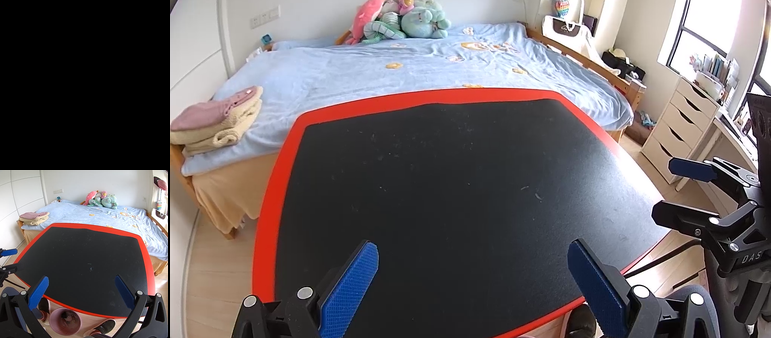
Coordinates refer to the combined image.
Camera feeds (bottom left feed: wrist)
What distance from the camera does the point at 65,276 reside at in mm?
288

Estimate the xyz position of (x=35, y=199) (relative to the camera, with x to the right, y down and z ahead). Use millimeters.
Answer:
(-1074, -1232, 1218)

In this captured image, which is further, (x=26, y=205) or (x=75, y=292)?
(x=26, y=205)

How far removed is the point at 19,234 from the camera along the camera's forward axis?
1.145m

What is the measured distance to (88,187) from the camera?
3.773 feet

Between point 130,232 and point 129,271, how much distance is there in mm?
474

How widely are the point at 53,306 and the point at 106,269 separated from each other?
61.4 cm

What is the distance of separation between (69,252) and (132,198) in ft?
5.246

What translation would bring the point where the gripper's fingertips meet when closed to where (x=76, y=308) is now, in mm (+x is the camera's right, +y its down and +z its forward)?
(-17, 134, 76)

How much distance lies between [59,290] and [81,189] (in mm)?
1736

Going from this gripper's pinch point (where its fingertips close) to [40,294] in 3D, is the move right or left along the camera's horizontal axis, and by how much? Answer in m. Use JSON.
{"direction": "left", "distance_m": 0.050}

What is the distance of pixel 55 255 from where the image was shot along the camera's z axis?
0.364 meters

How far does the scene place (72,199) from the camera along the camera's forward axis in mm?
1441

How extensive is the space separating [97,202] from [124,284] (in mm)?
1395

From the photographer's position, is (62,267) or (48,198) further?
(48,198)

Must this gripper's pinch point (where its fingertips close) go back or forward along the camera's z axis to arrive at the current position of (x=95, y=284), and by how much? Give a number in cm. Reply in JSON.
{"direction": "forward", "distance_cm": 13.3}

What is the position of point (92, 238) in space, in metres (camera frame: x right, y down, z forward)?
(0.050, -0.086, 0.442)

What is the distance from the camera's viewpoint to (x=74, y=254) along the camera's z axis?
36.2 cm

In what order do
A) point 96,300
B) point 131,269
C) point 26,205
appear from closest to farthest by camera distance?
point 96,300 < point 131,269 < point 26,205

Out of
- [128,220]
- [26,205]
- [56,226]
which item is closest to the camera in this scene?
[56,226]

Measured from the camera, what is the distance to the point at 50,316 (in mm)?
358

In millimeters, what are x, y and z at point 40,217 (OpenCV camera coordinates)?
(-483, -405, 725)

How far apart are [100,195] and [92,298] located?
5.013 feet

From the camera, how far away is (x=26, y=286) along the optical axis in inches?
27.56

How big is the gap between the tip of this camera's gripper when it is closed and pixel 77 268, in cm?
18.4

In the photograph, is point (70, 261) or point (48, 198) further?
point (48, 198)

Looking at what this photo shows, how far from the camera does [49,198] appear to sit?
4.947 feet
